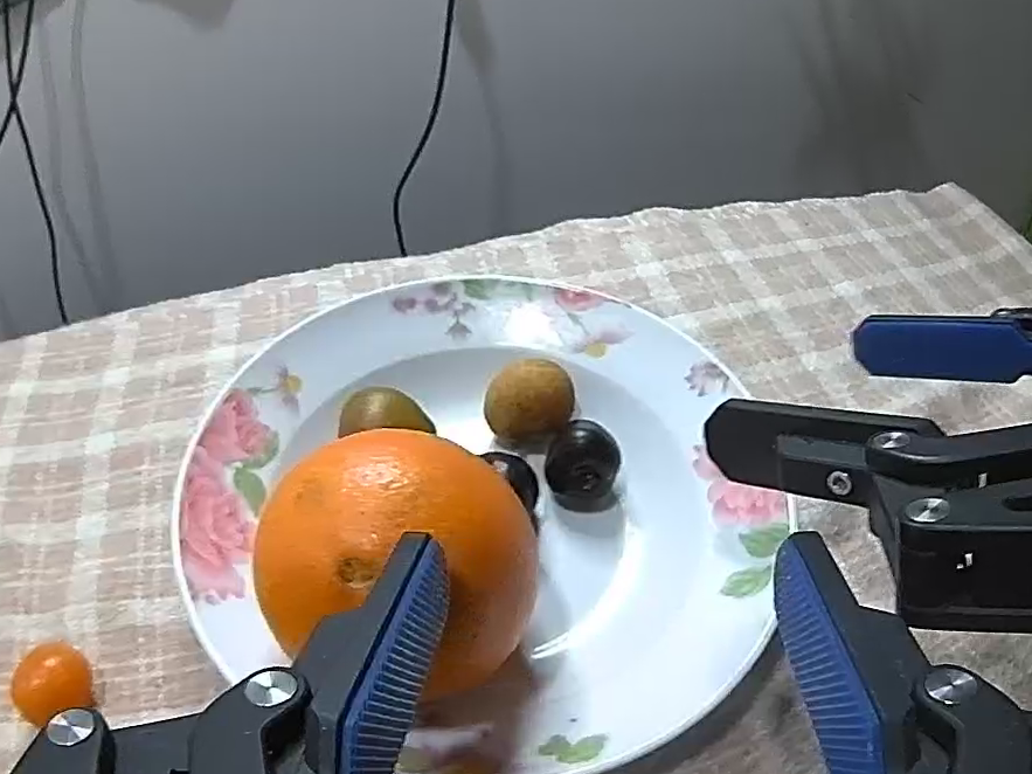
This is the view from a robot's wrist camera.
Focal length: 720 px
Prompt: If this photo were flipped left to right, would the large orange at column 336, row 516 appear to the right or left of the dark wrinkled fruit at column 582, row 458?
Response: right

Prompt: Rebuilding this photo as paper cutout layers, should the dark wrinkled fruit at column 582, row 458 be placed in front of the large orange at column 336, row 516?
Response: no

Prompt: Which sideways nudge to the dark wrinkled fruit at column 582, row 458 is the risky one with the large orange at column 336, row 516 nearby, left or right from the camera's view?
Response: left

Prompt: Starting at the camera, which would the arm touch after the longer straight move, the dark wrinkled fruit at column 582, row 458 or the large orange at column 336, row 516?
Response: the dark wrinkled fruit

